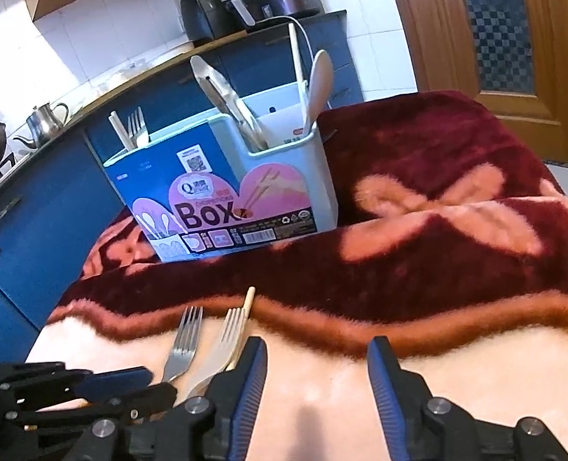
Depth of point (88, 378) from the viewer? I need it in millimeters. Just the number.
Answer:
163
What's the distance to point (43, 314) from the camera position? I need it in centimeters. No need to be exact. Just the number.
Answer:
59
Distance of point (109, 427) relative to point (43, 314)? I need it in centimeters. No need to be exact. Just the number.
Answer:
76
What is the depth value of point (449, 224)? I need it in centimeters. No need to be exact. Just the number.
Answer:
20
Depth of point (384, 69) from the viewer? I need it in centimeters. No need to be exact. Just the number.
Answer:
135
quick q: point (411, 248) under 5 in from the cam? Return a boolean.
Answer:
false
